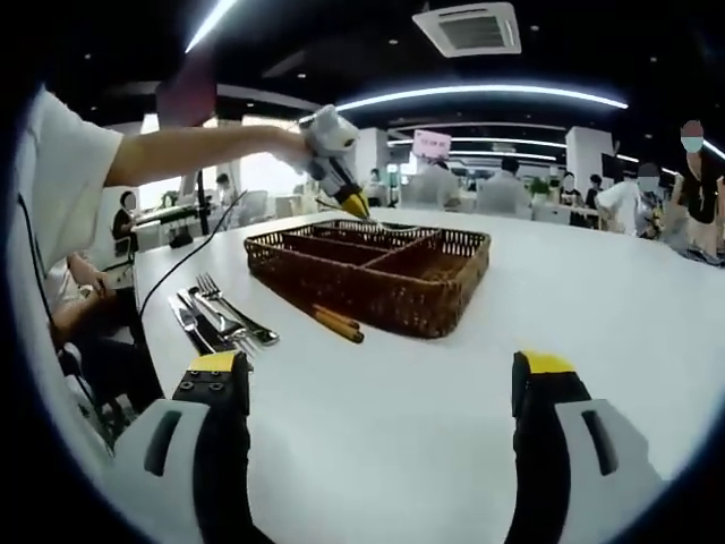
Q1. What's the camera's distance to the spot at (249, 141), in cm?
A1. 32.1

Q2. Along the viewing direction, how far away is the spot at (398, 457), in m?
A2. 0.094

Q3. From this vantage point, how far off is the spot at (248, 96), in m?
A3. 2.745

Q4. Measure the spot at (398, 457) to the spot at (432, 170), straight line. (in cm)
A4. 212.2

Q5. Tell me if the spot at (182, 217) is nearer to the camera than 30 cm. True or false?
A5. false

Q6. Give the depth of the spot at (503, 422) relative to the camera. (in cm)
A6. 10.6

